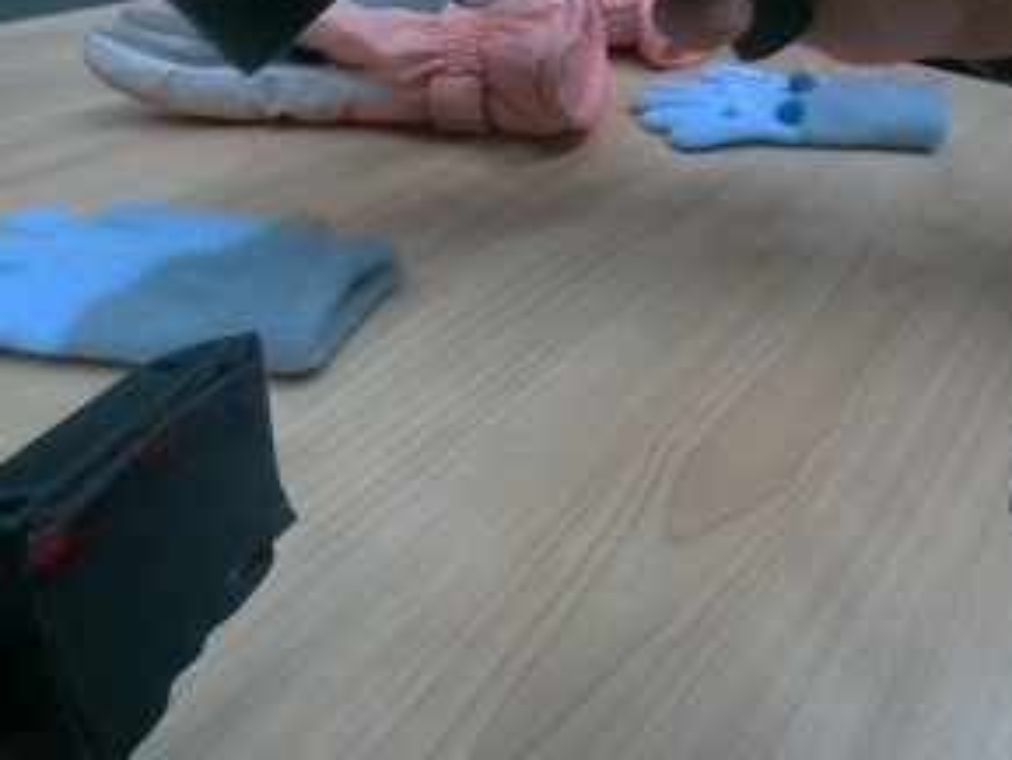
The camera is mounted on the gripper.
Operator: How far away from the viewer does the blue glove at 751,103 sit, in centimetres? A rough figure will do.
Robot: 34 cm
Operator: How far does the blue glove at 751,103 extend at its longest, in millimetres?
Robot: 134 mm
